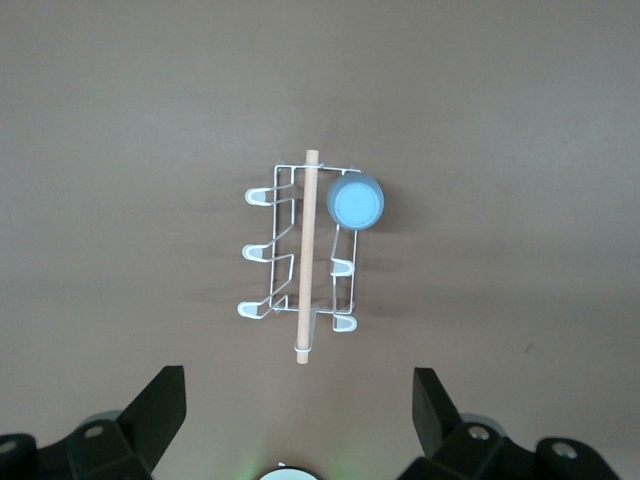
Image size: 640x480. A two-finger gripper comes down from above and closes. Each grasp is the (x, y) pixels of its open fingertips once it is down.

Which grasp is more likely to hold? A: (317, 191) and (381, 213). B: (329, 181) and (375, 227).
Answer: B

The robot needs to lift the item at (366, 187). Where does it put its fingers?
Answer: [[341, 233], [371, 168]]

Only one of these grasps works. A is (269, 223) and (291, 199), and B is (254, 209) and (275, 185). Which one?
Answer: B

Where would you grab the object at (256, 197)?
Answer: [[262, 211], [263, 179]]

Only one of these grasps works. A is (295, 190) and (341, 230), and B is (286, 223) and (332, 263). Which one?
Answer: B

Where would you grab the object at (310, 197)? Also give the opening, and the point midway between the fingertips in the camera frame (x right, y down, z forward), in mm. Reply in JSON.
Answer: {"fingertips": [[294, 255], [322, 257]], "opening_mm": 34, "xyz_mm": [-18, 15, 471]}

